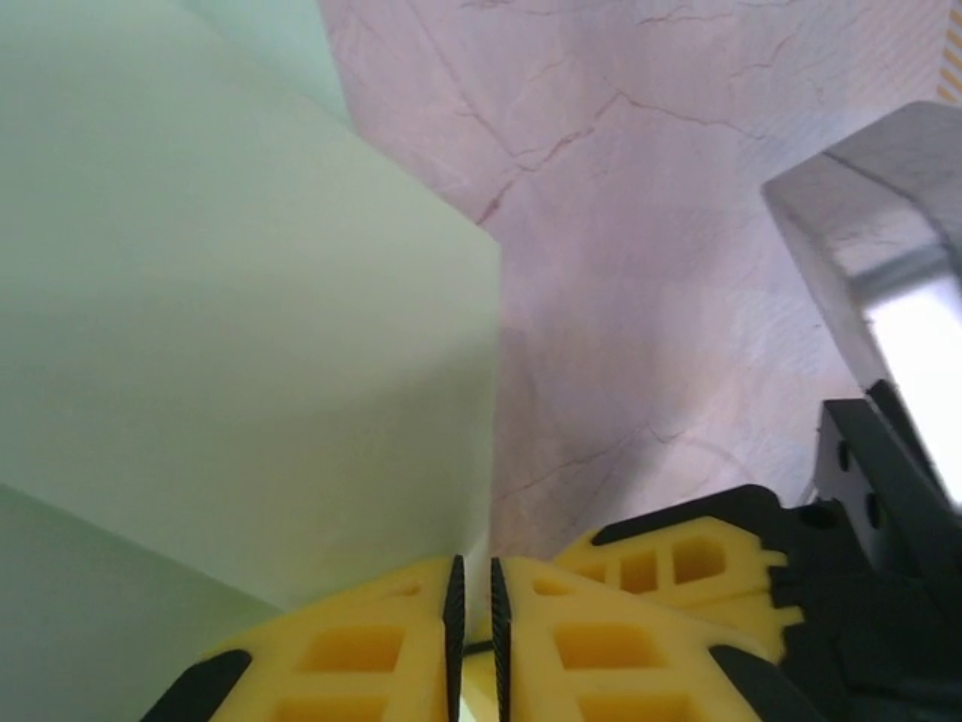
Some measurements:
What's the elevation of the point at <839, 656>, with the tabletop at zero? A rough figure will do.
Roughly 62 millimetres
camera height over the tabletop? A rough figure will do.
Roughly 71 millimetres
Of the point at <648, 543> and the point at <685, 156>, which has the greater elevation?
The point at <648, 543>
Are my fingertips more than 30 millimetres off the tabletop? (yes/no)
No
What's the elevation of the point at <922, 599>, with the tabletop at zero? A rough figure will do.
Roughly 69 millimetres
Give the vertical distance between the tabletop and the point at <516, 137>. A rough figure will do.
Roughly 0 millimetres
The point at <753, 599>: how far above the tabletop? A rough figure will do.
Roughly 48 millimetres
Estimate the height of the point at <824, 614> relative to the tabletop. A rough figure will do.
Roughly 58 millimetres
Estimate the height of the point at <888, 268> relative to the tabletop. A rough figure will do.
Roughly 60 millimetres
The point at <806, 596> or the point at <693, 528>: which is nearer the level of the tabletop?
The point at <693, 528>
